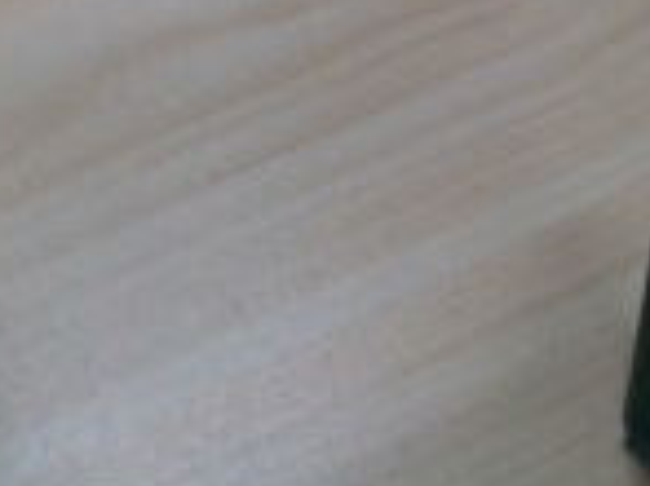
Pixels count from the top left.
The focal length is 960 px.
> What's the camera depth reading for the surface at 523,77? Roughly is fine. Say it as you would aloud.
one hundred fifty-five millimetres
> Compute the norm of the vector from the surface at 537,444 to the surface at 298,262. Roughly is fine. Say it as you would aloud.
thirty-eight millimetres
> Could you estimate how far the surface at 298,262 is from the camera? Roughly is fine. Say it as you would aloud.
one hundred thirty-three millimetres
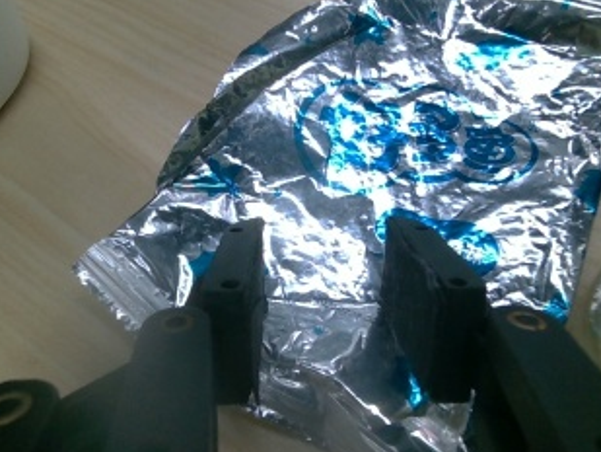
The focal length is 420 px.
> What's the camera depth reading for the foil wrapper at 401,160? Roughly is fine. Say it as you would aloud.
one hundred fifteen millimetres
> Compute the norm of the vector from the surface at 417,199 to the foil wrapper at 401,160. Roughly is fine. Say it as you would aloud.
thirteen millimetres
> Could you estimate how far the surface at 224,375 is from the camera? Roughly is fine. Say it as you would aloud.
seventy-two millimetres
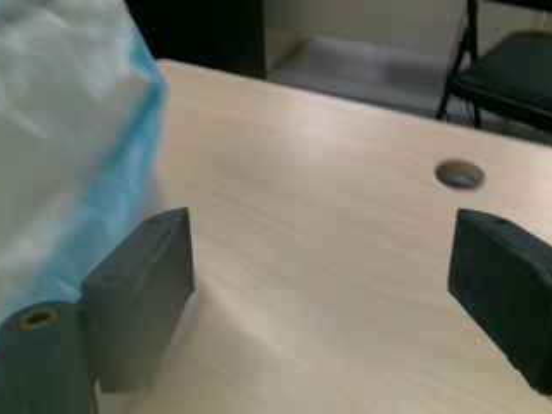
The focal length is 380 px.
> What's the camera depth reading for the liner at 26,156? Roughly is fine. Say it as you would aloud.
one hundred thirty-three millimetres
> Compute the norm of the vector from the liner at 26,156 to the surface at 238,387. Roughly is fine. Say it as you would aloud.
two hundred ten millimetres
> Could you estimate how far the surface at 337,164 is from the camera? Roughly is fine. Say it as you would aloud.
four hundred twenty-three millimetres
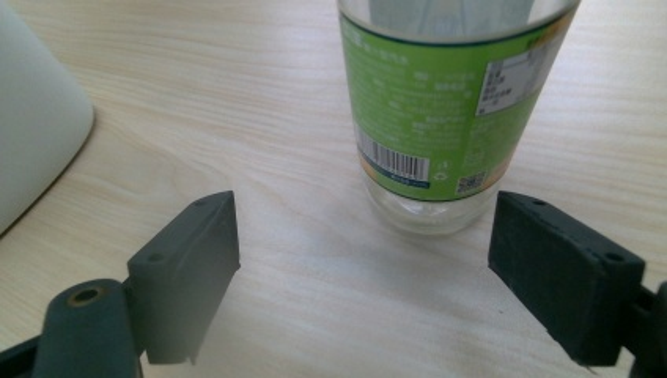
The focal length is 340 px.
> What's the camera depth reading for the surface at 222,347? Roughly is fine. Say it as you would aloud.
one hundred forty-two millimetres
> Compute the norm of the vector from the surface at 479,279 to the green label at 439,101. Roughly is fine. Say it as you would aloud.
eighty-seven millimetres
> Could you estimate how far the surface at 417,336 is from the camera? Roughly is fine. Say it as you would aloud.
one hundred thirty-four millimetres
